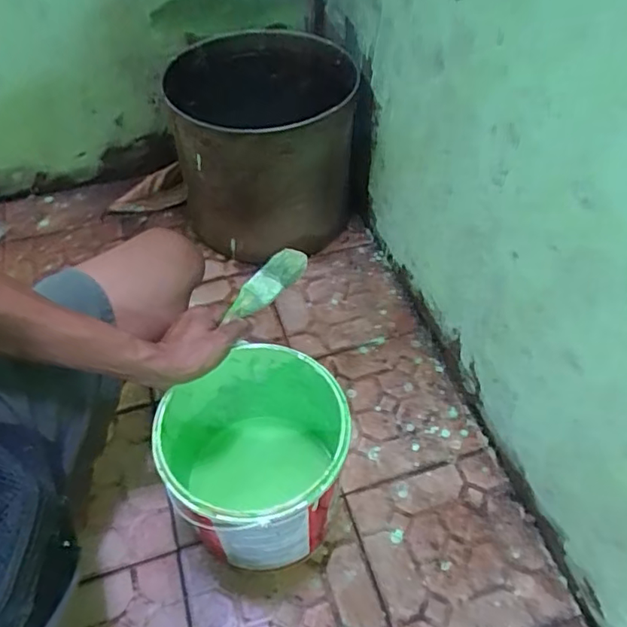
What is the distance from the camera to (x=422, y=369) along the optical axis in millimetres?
795

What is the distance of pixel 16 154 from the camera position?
99.7 centimetres

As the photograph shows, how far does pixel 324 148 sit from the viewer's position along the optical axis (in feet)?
2.716

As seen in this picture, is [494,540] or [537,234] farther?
[494,540]

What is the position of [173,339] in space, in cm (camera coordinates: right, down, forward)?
(-13.9, 2.6, 55.3)

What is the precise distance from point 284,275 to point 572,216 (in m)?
0.282

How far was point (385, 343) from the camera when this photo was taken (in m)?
0.831

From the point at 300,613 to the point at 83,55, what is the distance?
2.895ft

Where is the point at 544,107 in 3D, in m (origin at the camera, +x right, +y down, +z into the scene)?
(0.196, -0.175, 0.476)

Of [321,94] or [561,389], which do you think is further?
[321,94]

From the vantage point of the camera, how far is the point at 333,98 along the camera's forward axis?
0.834m

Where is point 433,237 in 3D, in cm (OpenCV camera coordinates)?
(16.2, -10.3, 75.7)

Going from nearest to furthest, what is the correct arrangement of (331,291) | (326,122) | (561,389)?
(561,389), (326,122), (331,291)

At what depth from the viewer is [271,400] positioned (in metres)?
0.668

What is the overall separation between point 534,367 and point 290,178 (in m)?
0.443

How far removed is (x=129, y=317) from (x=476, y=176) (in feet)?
1.323

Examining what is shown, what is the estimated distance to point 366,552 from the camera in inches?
25.03

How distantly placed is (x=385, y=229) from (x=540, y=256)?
40.8 centimetres

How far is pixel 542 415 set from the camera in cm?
58.7

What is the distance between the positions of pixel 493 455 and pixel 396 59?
54.1 cm

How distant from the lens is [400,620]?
592 mm

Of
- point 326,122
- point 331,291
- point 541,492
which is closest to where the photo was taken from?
point 541,492

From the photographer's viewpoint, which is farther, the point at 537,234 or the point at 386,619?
the point at 386,619
